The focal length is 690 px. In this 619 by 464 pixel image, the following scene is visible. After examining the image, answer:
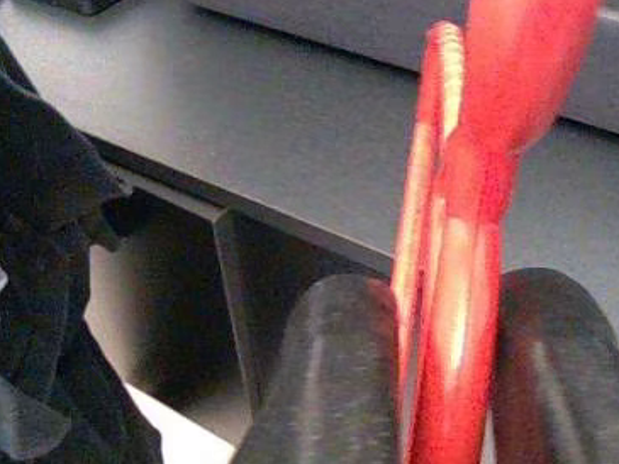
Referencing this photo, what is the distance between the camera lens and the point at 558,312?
0.08 meters

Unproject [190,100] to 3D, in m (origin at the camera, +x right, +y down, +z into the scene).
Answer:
(-0.073, -0.082, 0.447)

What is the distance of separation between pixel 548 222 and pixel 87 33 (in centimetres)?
35.0

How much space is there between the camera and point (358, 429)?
62 millimetres

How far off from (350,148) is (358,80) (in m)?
0.07

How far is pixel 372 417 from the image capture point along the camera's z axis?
0.06m

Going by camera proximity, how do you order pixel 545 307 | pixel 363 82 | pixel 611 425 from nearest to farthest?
pixel 611 425
pixel 545 307
pixel 363 82

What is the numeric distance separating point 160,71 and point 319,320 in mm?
419

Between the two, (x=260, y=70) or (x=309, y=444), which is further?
(x=260, y=70)

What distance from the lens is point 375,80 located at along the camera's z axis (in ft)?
1.49

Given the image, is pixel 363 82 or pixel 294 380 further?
pixel 363 82

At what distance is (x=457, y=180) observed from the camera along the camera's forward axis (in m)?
0.08

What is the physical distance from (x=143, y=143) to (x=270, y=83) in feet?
0.30

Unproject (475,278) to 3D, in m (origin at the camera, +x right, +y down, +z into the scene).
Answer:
(0.019, 0.005, 0.077)

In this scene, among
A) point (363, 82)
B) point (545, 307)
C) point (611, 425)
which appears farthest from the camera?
point (363, 82)

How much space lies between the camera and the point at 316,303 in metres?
0.09

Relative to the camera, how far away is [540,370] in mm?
69

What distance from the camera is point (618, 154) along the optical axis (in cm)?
38.5

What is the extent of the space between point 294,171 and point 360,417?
33.1 cm

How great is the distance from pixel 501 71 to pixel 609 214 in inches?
12.81

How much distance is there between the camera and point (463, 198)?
77 mm

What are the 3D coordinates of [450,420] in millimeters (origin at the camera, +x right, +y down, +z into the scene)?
(16, 21, 75)
